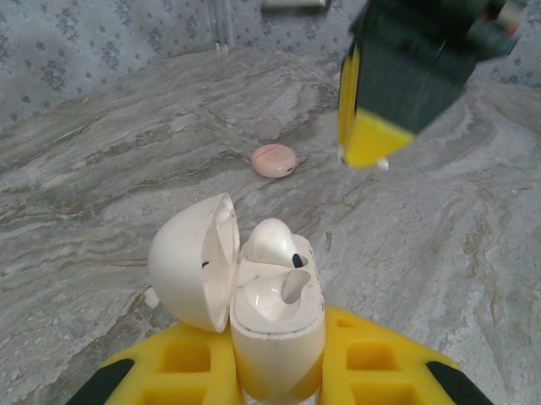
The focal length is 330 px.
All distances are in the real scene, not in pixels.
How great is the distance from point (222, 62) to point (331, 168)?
0.42 m

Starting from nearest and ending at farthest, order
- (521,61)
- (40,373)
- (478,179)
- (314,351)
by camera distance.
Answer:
(314,351) < (40,373) < (478,179) < (521,61)

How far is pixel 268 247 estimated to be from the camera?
84 mm

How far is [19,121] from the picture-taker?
19.50 inches

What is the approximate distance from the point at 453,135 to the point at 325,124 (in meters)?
0.17

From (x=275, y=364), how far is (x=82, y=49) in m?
0.68

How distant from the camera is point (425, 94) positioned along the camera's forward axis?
16.8 cm

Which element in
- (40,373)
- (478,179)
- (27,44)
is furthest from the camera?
(27,44)

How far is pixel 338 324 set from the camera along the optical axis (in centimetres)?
7.9

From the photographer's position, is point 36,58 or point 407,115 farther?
point 36,58

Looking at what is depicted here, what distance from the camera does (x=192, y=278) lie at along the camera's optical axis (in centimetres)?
6.2

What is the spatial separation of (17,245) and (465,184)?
0.44 metres

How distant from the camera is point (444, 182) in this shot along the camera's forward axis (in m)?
0.35

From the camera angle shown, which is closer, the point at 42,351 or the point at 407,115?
the point at 407,115

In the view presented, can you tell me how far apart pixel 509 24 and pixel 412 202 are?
19.9 centimetres

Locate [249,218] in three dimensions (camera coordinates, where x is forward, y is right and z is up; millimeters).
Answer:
(317, -24, -15)

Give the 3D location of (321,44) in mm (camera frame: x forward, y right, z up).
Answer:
(743, 106, 358)

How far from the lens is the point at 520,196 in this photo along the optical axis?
12.97 inches

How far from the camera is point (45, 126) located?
0.48 meters

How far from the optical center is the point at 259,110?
1.625ft

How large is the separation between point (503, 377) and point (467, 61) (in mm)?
189

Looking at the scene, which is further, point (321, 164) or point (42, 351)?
point (321, 164)

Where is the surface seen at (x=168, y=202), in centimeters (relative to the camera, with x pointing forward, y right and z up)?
(33.9, -10.8, 0.1)
